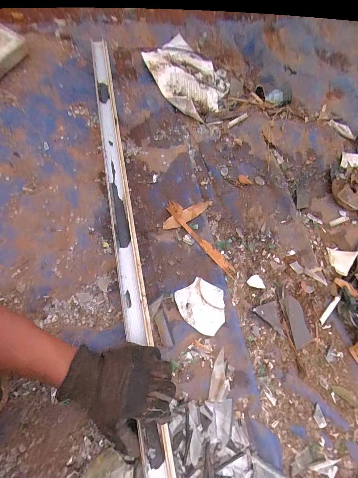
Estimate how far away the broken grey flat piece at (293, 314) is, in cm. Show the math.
Edge pixels: (283, 286), (304, 347)
Actual span ~ 11.9 cm
Apparent span = sqrt((304 - 283)**2 + (347 - 286)**2) = 65 px
Focal length ~ 240 px
Depth = focal length * actual span / apparent span = 240 * 11.9 / 65 = 43.9 cm
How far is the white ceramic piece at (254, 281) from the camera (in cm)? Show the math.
Edge pixels: (246, 282), (263, 282)
Actual span ~ 3.3 cm
Apparent span = 263 - 246 = 17 px
Depth = focal length * actual span / apparent span = 240 * 3.3 / 17 = 46.6 cm
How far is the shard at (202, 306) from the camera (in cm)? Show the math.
Edge pixels: (200, 277), (200, 333)
Actual span ~ 10.0 cm
Apparent span = 333 - 277 = 56 px
Depth = focal length * actual span / apparent span = 240 * 10.0 / 56 = 42.9 cm
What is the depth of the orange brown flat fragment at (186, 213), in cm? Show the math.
Edge pixels: (162, 228), (210, 202)
Actual span ~ 11.6 cm
Apparent span = sqrt((210 - 162)**2 + (228 - 202)**2) = 55 px
Depth = focal length * actual span / apparent span = 240 * 11.6 / 55 = 50.6 cm
